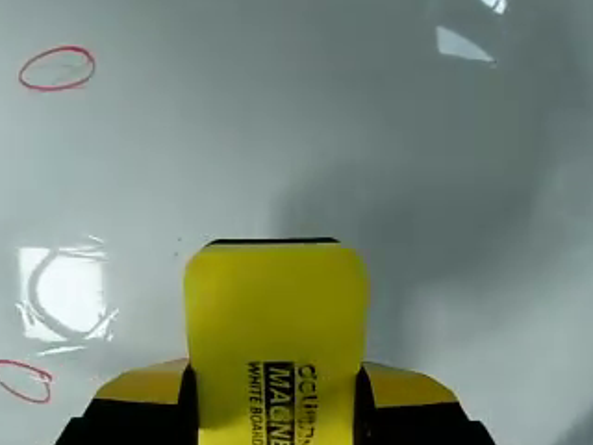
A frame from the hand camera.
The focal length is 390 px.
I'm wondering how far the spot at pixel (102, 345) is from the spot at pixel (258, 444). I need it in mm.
around 110 mm
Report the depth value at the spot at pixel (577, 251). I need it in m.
around 0.186 m
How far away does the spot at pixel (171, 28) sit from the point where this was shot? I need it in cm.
around 15.8 cm
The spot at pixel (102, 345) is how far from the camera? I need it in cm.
around 16.5 cm
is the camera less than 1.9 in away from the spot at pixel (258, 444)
no
